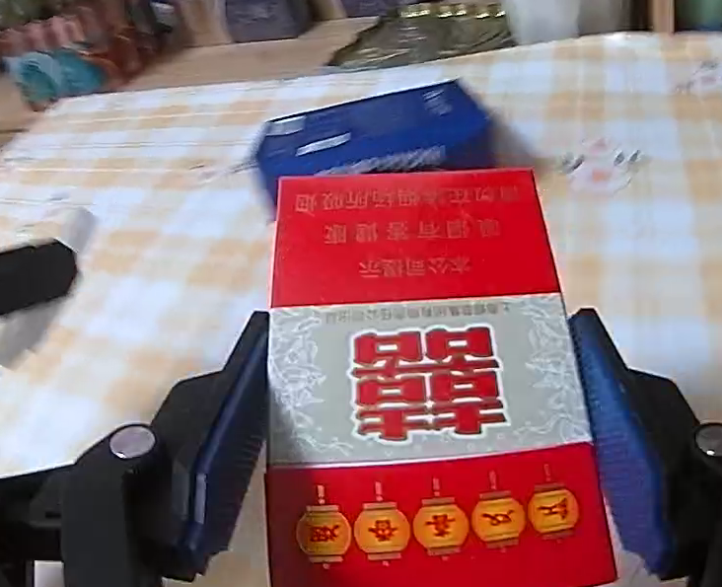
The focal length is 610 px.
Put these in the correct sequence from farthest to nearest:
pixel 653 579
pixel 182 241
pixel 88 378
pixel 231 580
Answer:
1. pixel 182 241
2. pixel 88 378
3. pixel 231 580
4. pixel 653 579

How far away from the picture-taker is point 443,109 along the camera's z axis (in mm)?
374

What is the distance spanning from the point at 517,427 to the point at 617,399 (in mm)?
18

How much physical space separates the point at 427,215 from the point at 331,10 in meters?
0.783

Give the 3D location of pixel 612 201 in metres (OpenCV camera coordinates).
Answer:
(0.158, -0.055, 0.358)

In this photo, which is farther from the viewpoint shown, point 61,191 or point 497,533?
point 61,191

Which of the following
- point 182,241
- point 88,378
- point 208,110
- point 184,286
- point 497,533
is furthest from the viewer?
point 208,110

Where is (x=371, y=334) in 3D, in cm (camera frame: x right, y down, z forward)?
(0.2, 0.7, 10.9)

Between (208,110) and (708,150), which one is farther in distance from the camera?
(208,110)

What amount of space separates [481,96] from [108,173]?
0.357 m

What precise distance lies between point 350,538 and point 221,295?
0.981 ft

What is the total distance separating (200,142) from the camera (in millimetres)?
545

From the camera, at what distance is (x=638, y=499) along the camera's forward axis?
77mm

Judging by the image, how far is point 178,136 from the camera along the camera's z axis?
0.564 meters

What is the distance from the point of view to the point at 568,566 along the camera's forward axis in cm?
8.9

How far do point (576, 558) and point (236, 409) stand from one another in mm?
60

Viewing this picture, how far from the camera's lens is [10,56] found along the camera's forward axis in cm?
78.8

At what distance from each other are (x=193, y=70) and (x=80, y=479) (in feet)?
2.674

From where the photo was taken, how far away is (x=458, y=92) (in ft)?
1.320

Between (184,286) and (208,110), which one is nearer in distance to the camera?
(184,286)

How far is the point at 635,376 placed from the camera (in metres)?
0.094

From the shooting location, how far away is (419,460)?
98mm

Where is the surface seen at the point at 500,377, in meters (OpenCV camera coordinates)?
(0.024, 0.015, 0.104)
